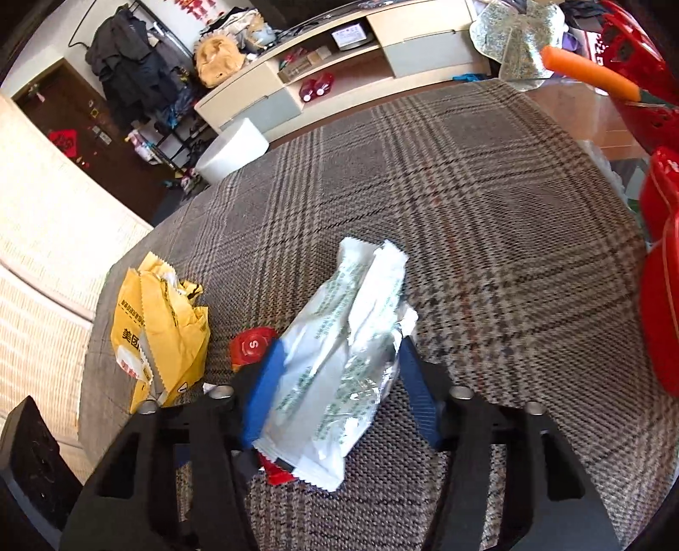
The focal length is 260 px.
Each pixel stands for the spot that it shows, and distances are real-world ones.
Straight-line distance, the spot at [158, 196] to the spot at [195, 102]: 1.045 m.
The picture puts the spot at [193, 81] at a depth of 1.159 m.
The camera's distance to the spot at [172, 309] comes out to 0.157 m.
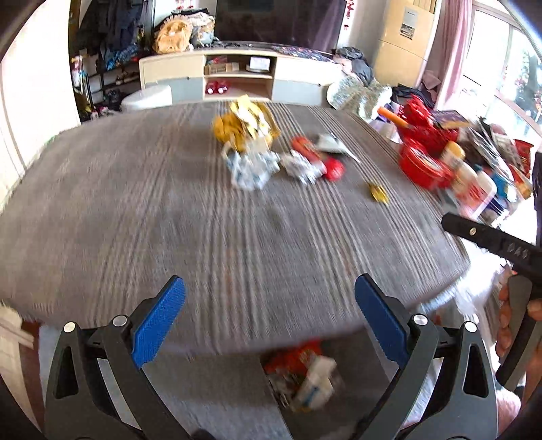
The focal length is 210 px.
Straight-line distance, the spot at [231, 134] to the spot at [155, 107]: 0.339 m.
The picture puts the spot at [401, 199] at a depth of 0.301 m.
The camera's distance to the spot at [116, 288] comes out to 0.155 m.
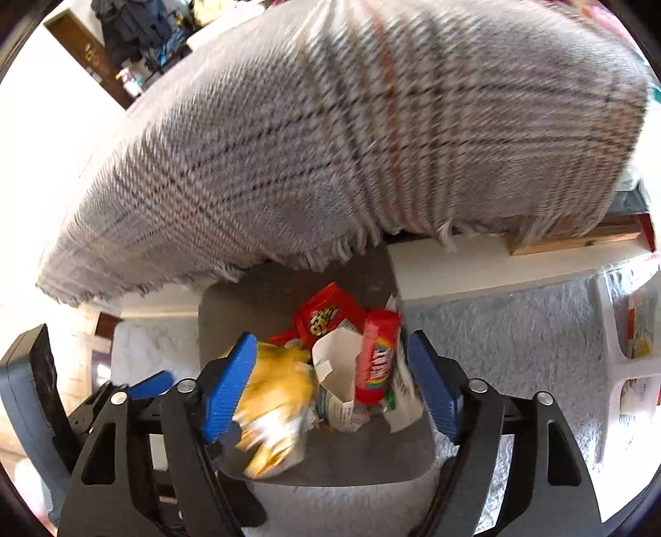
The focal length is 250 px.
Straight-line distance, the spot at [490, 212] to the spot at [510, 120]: 0.067 m.
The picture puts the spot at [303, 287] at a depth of 0.204 m.
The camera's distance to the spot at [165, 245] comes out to 0.158 m.
